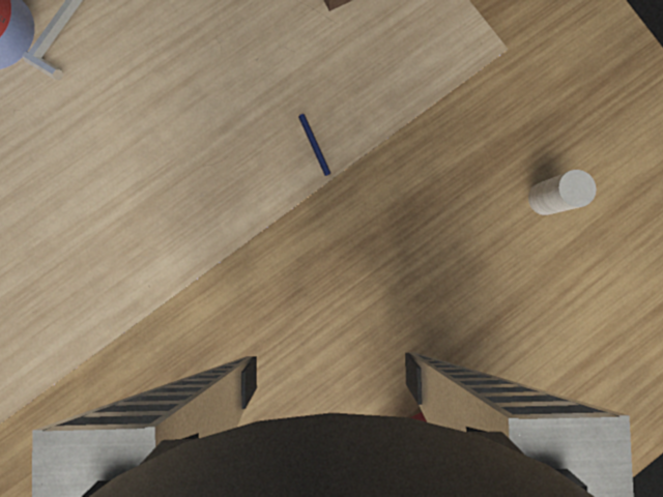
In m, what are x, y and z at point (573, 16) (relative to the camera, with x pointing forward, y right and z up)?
(0.211, 0.156, 0.149)

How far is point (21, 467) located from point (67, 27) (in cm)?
25.7

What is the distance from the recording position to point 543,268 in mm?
200

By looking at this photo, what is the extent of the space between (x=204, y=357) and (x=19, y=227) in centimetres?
13.1

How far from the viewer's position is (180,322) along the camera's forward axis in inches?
7.53

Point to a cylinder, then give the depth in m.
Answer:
(563, 193), 0.176 m

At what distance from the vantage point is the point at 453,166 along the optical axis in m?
0.202

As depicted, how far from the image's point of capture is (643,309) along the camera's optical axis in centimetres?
20.0

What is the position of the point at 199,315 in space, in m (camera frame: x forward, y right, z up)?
(0.192, -0.077, -0.039)

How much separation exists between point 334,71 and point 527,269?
6.66 inches

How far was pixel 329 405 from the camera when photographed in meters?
0.191

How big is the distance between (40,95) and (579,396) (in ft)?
1.206

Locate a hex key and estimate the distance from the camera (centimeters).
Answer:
[51,38], 19.3 centimeters

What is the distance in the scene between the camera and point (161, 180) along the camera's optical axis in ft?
0.637

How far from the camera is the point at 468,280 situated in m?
0.198

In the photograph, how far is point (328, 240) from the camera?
0.646 feet
